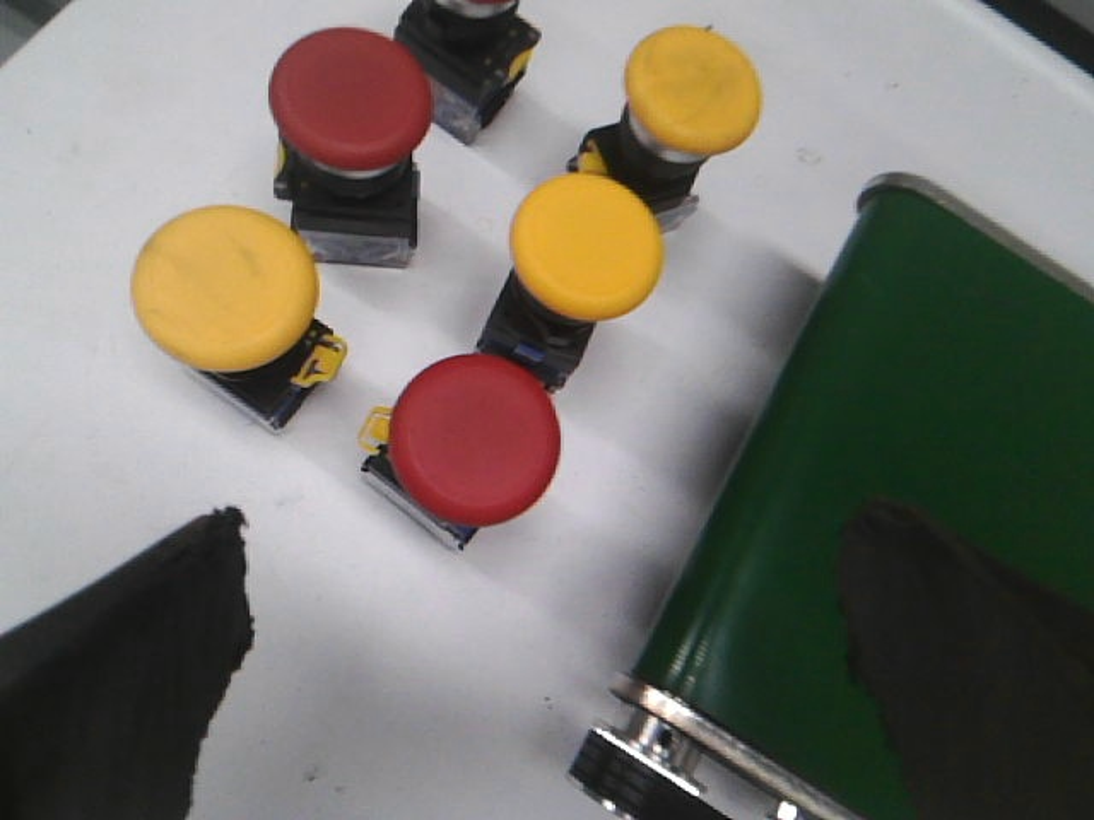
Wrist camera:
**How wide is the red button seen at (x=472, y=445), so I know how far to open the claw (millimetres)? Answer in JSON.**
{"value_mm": 37}

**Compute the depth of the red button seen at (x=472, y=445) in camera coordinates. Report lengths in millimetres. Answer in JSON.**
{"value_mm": 181}

